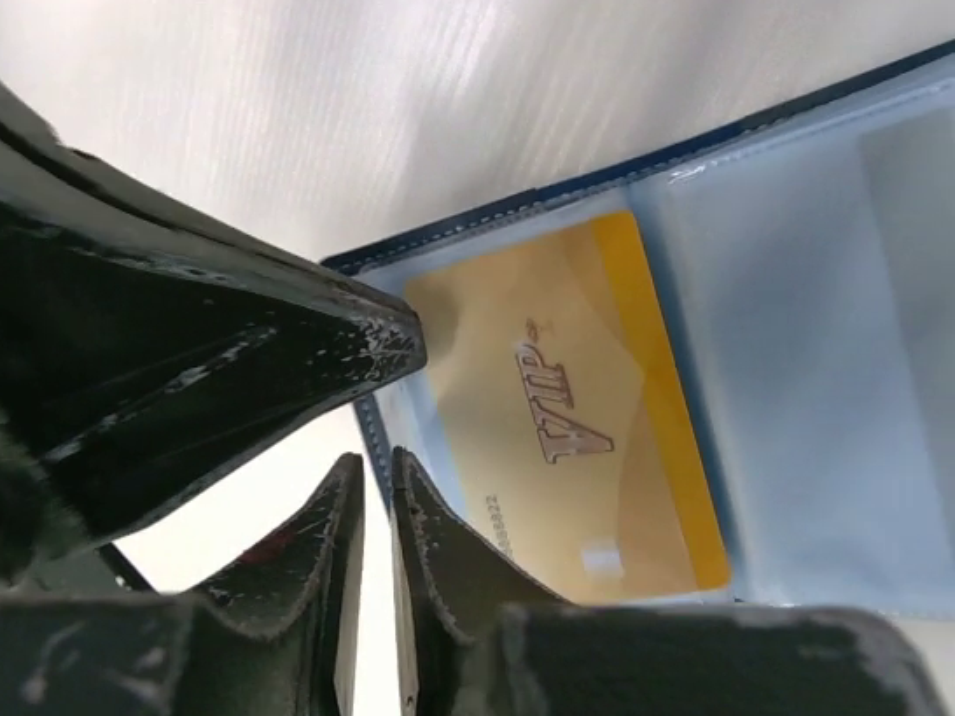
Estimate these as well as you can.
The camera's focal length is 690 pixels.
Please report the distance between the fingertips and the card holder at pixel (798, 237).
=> Around 95mm.
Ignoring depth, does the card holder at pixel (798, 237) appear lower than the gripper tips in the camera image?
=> No.
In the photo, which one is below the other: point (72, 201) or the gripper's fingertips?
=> The gripper's fingertips.
